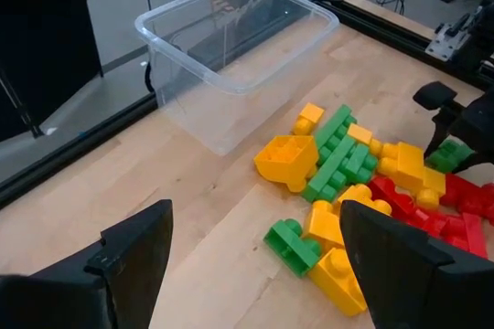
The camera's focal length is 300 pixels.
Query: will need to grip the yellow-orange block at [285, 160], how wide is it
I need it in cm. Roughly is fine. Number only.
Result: 8
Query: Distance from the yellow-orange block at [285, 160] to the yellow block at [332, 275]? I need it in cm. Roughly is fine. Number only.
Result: 15
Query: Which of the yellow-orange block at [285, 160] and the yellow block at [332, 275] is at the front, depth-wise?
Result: yellow block
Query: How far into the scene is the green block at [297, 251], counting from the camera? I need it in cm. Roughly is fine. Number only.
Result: 34
